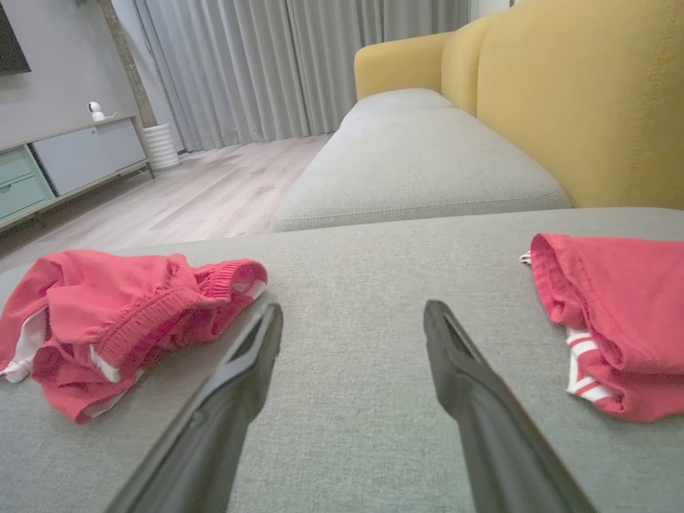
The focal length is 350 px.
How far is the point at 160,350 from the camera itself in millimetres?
262

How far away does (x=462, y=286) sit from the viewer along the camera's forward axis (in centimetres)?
29.5

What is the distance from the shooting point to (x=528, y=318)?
0.821ft

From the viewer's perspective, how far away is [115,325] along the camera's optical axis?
0.680ft

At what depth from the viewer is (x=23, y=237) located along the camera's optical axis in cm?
207.9

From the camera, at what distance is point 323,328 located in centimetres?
27.0

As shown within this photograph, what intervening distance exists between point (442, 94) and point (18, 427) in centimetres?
265.2

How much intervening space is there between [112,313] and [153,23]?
169.01 inches

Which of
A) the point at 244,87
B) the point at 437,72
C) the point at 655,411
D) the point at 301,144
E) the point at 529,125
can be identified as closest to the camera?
the point at 655,411

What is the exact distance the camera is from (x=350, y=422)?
0.652 feet

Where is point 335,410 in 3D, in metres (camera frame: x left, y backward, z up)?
(0.004, -0.207, -0.094)

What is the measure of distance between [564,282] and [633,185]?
0.390 m

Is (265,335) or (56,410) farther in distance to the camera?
(56,410)

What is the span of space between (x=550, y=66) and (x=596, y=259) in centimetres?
66.0

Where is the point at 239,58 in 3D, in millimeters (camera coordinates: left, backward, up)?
(998, -3547, 1914)

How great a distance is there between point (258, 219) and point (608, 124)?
1437mm

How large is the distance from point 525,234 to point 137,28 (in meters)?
4.298

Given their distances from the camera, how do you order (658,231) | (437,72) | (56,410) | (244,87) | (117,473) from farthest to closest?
(244,87)
(437,72)
(658,231)
(56,410)
(117,473)

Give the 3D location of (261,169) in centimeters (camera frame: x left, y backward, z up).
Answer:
(59.1, -265.5, 63.4)

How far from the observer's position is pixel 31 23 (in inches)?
94.10

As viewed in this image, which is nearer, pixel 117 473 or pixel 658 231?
pixel 117 473

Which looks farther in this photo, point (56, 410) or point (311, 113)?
point (311, 113)

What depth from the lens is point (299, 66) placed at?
3.503 metres
